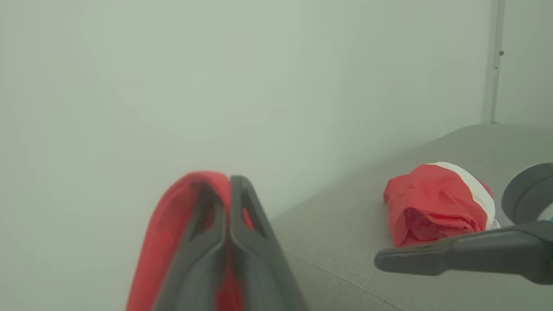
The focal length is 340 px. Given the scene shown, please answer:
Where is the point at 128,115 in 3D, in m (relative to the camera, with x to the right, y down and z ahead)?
(-0.267, -0.074, 0.596)

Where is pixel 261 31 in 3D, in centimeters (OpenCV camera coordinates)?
(-3.4, -27.2, 75.3)

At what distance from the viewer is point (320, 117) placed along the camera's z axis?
37.68 inches

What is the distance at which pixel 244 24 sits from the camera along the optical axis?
722 millimetres

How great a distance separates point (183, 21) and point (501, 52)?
54.73 inches

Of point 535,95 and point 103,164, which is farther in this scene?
point 535,95

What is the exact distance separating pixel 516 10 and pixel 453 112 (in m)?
0.427

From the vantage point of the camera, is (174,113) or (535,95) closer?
(174,113)

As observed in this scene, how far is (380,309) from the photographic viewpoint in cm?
48.7

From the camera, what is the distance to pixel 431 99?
138.1 centimetres

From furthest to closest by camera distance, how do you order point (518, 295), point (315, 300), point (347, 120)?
1. point (347, 120)
2. point (315, 300)
3. point (518, 295)

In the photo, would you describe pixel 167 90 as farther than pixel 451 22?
No

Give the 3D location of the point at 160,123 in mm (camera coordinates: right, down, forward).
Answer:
(-224, -63, 643)

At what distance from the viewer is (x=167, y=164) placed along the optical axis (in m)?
0.672

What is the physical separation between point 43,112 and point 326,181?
75.8 cm

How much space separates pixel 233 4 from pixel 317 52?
276 millimetres

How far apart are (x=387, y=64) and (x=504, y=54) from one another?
0.680 m

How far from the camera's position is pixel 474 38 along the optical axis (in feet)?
4.821

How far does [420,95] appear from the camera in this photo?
1325 mm

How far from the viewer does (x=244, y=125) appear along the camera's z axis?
0.788 metres

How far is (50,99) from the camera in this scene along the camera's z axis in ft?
1.645

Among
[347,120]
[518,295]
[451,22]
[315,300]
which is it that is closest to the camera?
[518,295]

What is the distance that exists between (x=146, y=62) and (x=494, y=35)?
57.79 inches
